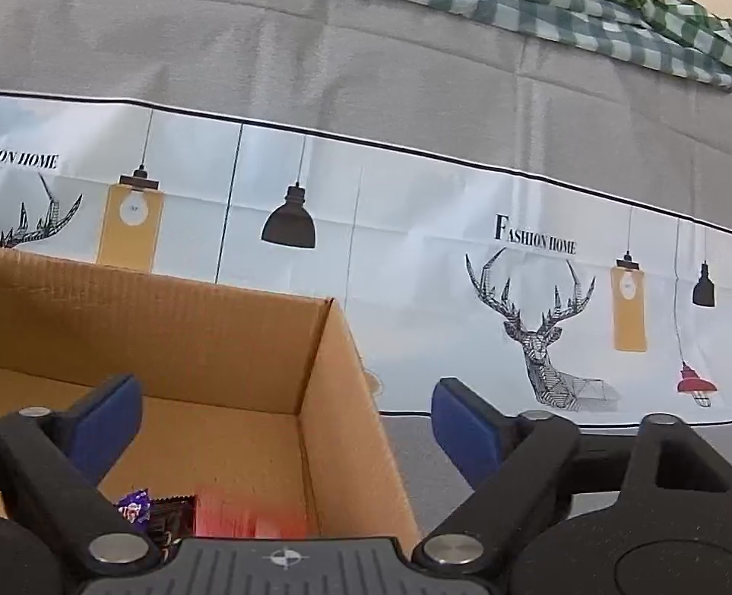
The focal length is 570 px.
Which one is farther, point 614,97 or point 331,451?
point 614,97

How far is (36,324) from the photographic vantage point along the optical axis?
354 millimetres

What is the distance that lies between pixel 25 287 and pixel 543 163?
58.0 centimetres

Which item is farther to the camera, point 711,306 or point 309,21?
point 711,306

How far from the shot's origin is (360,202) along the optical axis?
24.15 inches

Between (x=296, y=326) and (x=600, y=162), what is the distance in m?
0.502

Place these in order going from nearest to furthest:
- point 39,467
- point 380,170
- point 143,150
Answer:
point 39,467, point 143,150, point 380,170

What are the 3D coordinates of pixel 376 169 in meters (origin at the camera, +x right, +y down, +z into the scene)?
(0.013, -0.139, 0.613)

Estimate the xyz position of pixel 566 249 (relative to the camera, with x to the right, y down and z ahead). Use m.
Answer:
(0.253, -0.056, 0.680)

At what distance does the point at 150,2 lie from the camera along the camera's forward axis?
0.513 m

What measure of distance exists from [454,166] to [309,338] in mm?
327

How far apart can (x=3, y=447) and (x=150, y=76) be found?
555 mm

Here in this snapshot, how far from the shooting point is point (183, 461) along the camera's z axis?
356 mm

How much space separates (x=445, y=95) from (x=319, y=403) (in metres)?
0.406

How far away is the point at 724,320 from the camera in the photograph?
75.0cm

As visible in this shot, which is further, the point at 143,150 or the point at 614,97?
the point at 614,97

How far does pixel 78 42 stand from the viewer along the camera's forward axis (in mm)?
506

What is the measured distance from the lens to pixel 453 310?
0.632 meters

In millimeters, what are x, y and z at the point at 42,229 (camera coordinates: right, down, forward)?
(-332, -67, 517)

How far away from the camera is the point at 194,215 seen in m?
0.571

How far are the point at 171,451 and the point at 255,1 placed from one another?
0.461 metres

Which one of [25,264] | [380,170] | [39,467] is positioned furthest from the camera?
[380,170]

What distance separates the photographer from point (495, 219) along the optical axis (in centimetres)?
65.2
